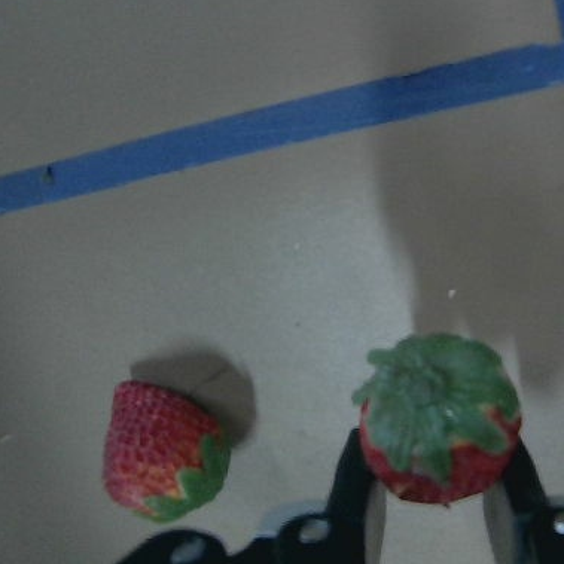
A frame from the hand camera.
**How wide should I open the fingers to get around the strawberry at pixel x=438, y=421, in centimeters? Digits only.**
3.2

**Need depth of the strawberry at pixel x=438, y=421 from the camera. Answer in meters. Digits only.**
0.133

